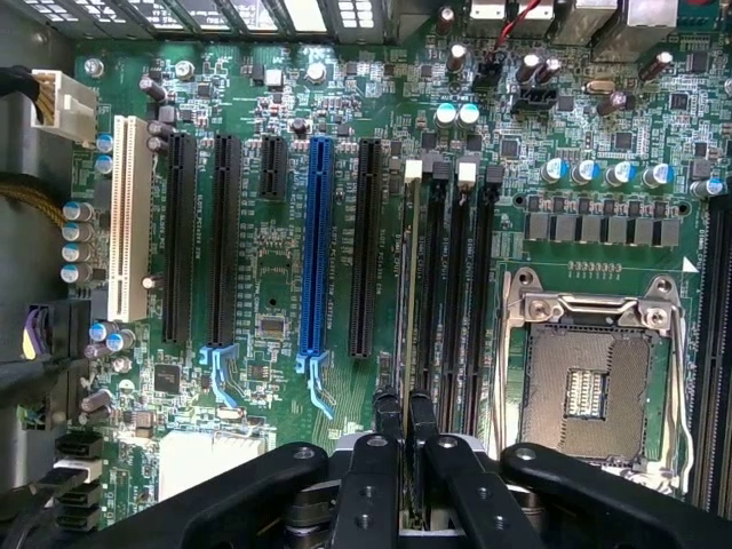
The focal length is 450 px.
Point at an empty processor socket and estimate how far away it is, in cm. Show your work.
Location: (589, 379)
Edge pixels: (529, 387), (638, 397)
Apparent span = √((638 − 529)² + (397 − 387)²) = 109 px
Actual span ≈ 4.5 cm
Depth = focal length × actual span / apparent span = 450 × 4.5 / 109 = 18.6 cm
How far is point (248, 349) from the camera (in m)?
0.199
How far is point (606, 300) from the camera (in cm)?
18.4
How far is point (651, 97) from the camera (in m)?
0.182
